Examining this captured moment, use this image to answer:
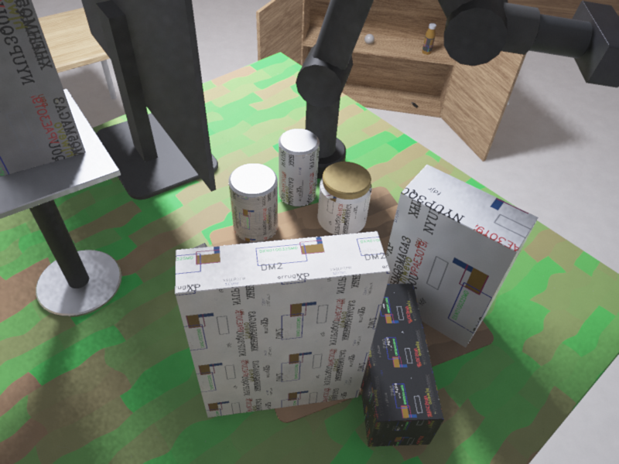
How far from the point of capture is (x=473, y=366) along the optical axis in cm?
71.4

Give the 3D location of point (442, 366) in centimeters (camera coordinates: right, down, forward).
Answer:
(18.3, 18.5, 71.1)

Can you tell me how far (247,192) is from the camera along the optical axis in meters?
0.760

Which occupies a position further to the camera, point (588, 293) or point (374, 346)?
point (588, 293)

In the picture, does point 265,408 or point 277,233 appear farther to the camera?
point 277,233

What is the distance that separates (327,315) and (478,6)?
0.411m

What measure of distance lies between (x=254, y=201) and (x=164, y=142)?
320 millimetres

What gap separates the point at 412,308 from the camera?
2.215 ft

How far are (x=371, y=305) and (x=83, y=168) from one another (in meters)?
0.347

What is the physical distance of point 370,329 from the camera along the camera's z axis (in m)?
0.546

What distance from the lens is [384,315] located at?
666mm

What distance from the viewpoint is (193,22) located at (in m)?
0.565

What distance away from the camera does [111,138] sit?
98.9 cm

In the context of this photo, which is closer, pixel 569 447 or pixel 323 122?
pixel 323 122

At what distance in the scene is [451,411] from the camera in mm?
670

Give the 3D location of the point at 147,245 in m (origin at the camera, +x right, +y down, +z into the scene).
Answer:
(-0.259, 0.022, 0.832)

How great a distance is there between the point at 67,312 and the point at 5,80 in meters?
0.357
